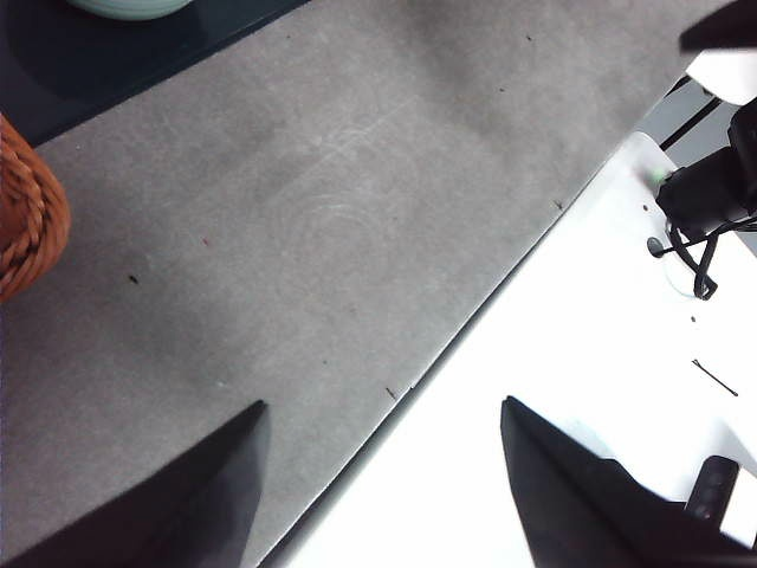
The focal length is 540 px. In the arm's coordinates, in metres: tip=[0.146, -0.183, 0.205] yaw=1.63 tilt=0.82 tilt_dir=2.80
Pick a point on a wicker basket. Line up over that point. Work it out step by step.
Wicker basket: at (36, 215)
Spot straight below the gripper: (255, 464)
Gap right in the picture ≈ -0.106 m
Gap up in the picture ≈ 0.089 m
Picture right, in the arm's axes = (cos(yaw), sin(yaw)) = (cos(1.63), sin(1.63)) = (-0.059, 0.998)
Picture up, in the arm's axes = (-sin(yaw), cos(yaw)) = (-0.998, -0.059)
Move = gap right * picture right + gap up * picture up = -0.106 * (-0.059, 0.998) + 0.089 * (-0.998, -0.059) = (-0.083, -0.111) m
Target = tip + move = (0.146, -0.183) + (-0.083, -0.111) = (0.063, -0.294) m
Distance to move = sqrt((-0.083)^2 + (-0.111)^2) = 0.139 m
Lined up already (within 0.02 m)? 0.139 >= 0.02, so no
